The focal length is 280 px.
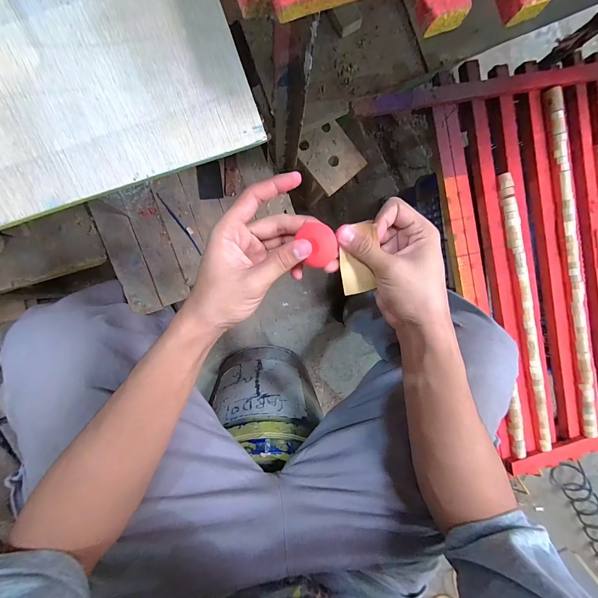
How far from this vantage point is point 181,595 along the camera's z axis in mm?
293

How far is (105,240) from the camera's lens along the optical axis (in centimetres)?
48.0

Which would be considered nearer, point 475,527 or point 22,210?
point 22,210

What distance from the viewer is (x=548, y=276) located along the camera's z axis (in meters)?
0.46

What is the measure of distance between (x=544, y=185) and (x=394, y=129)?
492 mm

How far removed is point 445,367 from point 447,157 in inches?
13.15

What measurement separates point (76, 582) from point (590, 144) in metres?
0.81

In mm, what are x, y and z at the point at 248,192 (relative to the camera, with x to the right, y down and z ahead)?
(-42, -87, 232)

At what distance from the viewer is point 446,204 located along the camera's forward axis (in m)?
0.43

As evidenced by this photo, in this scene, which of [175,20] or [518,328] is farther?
[518,328]

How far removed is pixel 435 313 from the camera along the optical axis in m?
0.24

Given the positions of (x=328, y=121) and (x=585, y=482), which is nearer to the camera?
(x=328, y=121)

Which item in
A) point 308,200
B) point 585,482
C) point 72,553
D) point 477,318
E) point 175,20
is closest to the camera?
point 175,20

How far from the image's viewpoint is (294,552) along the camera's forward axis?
299 millimetres

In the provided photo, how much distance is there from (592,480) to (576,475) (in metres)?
0.15

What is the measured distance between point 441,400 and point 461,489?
91 millimetres

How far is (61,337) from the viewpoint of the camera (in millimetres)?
275

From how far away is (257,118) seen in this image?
0.574 ft

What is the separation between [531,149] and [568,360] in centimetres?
35.0

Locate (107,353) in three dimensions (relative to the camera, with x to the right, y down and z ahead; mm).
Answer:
(-204, 58, 302)

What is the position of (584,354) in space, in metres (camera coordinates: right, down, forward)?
(0.467, 0.092, 0.465)

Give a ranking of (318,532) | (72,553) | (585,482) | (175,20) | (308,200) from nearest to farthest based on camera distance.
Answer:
(175,20) → (72,553) → (318,532) → (308,200) → (585,482)

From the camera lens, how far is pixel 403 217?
24.9 centimetres
